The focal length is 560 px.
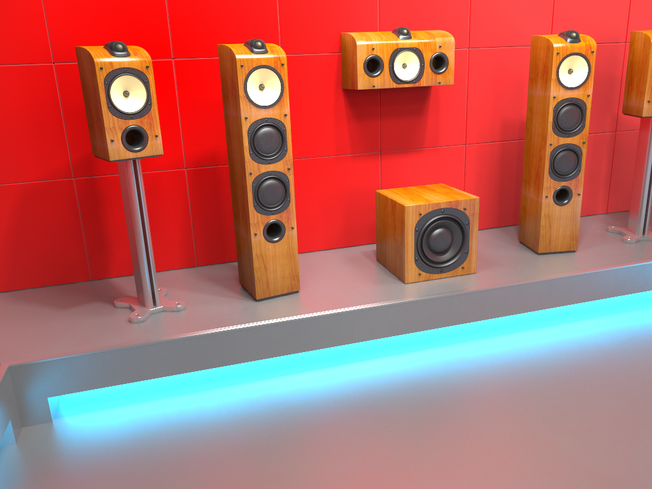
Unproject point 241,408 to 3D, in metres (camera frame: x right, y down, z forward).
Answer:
(-0.31, 0.60, 2.08)

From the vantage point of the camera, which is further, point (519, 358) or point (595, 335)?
point (595, 335)

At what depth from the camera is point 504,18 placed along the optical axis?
9.70 ft

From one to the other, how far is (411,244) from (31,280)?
1.77 metres

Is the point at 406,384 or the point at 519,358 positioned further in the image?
the point at 519,358

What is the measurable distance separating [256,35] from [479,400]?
1866mm

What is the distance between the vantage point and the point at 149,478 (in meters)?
1.74

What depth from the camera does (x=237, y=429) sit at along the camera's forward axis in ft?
6.43

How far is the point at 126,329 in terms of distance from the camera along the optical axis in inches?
86.1

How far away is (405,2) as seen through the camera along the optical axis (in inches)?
110

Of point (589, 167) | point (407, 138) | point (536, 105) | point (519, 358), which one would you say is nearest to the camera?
point (519, 358)

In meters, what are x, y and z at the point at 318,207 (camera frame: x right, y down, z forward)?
(-0.04, -0.19, 2.95)

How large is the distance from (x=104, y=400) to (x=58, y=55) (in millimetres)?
1461

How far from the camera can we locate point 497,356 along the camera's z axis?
237cm

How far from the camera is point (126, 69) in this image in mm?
2018

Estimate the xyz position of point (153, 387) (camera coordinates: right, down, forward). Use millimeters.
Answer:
(-688, 569, 2247)

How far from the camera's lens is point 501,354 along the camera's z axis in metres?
2.38

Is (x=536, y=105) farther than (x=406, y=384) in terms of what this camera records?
Yes

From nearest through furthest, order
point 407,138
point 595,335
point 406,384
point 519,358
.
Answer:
point 406,384, point 519,358, point 595,335, point 407,138

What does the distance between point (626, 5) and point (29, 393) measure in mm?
3485

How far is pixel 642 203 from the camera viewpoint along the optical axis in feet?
9.62

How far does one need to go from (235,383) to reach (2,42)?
67.3 inches

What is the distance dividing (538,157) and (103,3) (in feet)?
6.89
